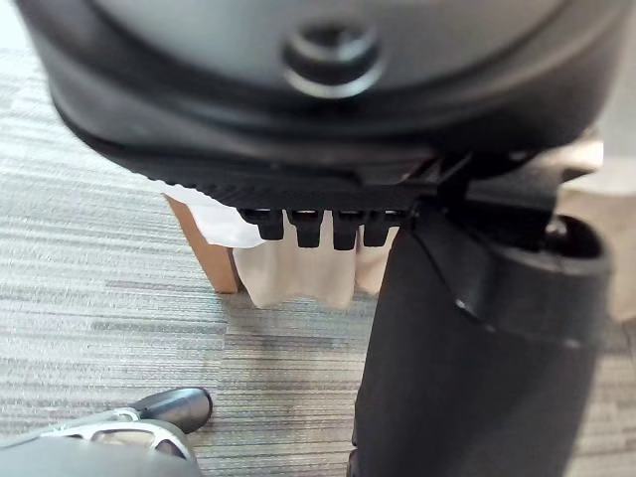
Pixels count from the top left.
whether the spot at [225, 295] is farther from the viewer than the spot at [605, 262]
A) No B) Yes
B

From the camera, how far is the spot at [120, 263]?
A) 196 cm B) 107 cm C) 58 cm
C

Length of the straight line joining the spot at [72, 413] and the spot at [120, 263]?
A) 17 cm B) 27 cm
B

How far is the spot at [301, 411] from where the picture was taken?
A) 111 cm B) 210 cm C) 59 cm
C

